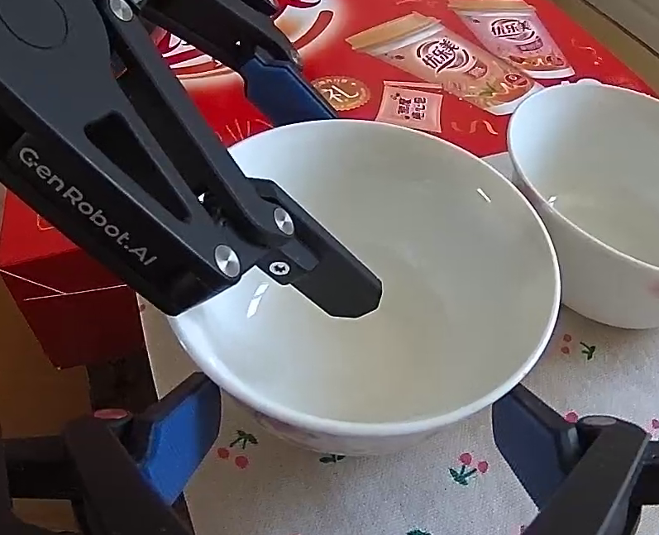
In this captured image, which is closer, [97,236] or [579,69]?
[97,236]

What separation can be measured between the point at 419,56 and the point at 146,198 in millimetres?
331

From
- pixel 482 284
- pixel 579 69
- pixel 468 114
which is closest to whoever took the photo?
pixel 482 284

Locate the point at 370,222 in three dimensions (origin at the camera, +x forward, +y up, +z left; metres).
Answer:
(0.183, 0.013, -0.012)

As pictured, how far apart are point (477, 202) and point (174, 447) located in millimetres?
108

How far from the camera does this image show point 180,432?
0.366 ft

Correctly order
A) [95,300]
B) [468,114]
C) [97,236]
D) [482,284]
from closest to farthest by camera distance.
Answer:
[97,236]
[482,284]
[95,300]
[468,114]

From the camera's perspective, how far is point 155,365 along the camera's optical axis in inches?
7.85

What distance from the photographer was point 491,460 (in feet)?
0.60

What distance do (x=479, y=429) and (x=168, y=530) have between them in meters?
0.14

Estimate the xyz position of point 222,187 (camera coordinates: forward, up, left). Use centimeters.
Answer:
(12.5, 1.6, 2.2)

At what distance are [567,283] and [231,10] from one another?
0.14m

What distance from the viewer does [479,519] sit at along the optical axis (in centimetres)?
16.9

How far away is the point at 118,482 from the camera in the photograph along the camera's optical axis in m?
0.07

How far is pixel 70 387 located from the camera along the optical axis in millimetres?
491

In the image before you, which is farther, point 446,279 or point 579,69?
point 579,69

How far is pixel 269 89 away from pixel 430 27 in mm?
278

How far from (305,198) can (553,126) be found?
0.383ft

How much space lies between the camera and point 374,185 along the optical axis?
0.18 meters

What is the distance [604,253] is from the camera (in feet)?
0.56

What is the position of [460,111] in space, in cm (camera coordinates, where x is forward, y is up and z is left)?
(35.1, 9.2, -7.7)

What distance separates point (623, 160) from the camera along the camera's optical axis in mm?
240
